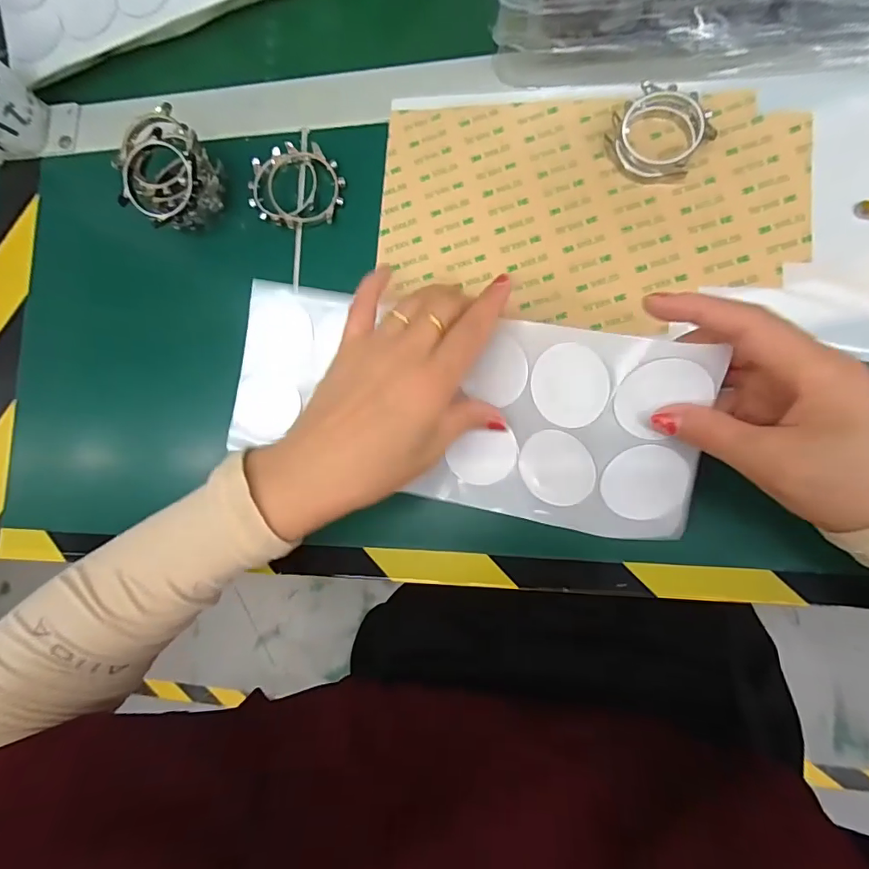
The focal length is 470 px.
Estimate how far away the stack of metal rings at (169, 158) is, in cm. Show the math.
Edges: (127, 131), (205, 223)
Actual span ≈ 8.0 cm
Span in pixels = √((205 - 127)² + (223 - 131)²) = 121 px
Depth = focal length · actual span / span in pixels = 470 · 8.0 / 121 = 31.1 cm
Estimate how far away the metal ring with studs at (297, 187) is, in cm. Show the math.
Edges: (248, 182), (345, 181)
Actual span ≈ 6.5 cm
Span in pixels = √((345 - 248)² + (182 - 181)²) = 97 px
Depth = focal length · actual span / span in pixels = 470 · 6.5 / 97 = 31.5 cm
